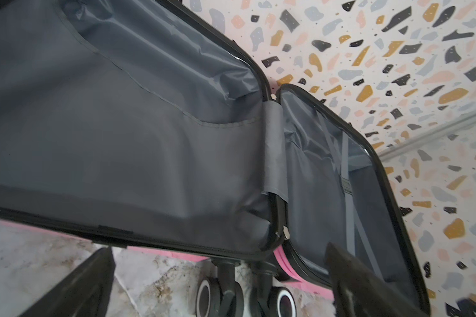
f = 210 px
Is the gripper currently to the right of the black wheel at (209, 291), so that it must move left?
yes
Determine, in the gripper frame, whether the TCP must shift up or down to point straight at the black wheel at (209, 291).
down
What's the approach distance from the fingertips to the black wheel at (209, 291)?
10.9cm
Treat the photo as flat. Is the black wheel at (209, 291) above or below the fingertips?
below
